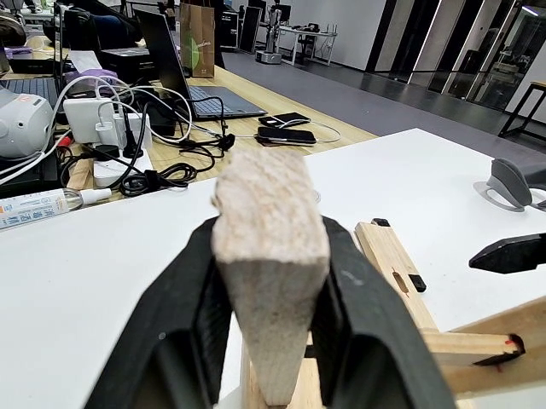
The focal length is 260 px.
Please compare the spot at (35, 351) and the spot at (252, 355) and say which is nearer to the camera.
spot at (252, 355)

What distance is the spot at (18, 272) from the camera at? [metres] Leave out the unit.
0.283

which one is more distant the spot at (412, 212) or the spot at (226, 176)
spot at (412, 212)

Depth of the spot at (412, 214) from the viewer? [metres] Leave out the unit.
0.482

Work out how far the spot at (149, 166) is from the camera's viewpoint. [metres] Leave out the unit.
0.471

